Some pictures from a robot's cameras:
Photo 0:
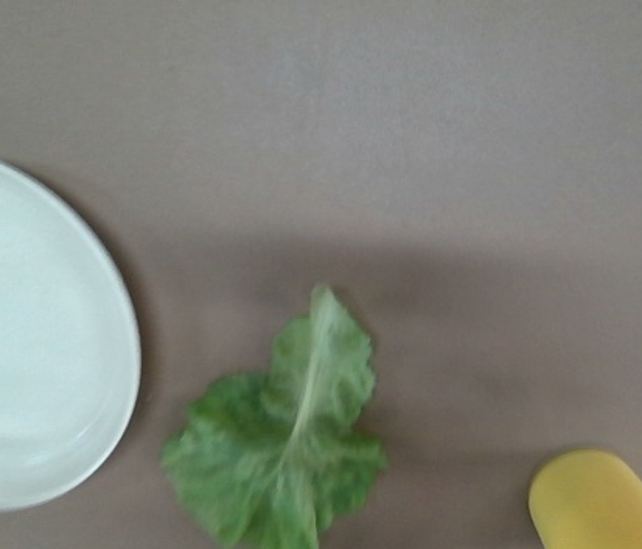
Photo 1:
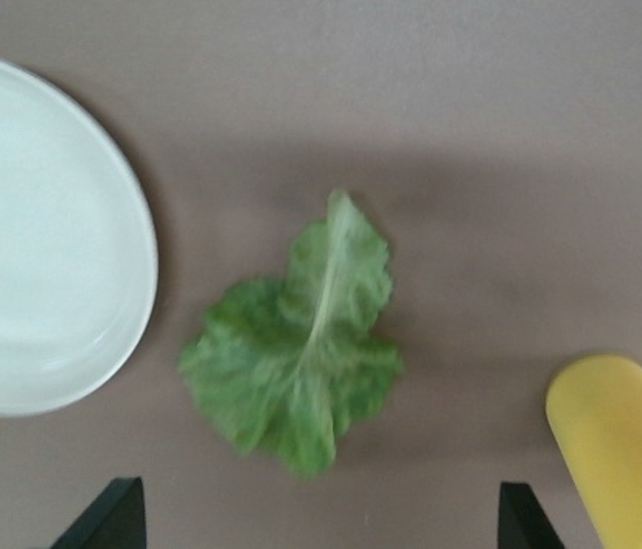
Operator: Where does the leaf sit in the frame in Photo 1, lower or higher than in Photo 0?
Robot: higher
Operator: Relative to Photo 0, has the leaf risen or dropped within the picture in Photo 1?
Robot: risen
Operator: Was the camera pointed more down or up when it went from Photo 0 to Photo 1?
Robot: down
